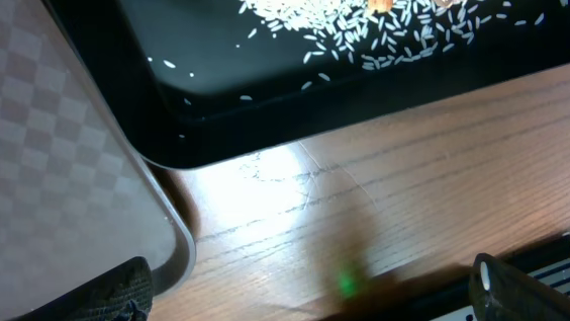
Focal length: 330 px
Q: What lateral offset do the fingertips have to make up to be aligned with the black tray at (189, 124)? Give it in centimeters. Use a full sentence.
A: The left-right offset of the black tray at (189, 124) with respect to the end effector is 6.6 centimeters left.
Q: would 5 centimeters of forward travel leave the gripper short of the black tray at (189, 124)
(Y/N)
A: Y.
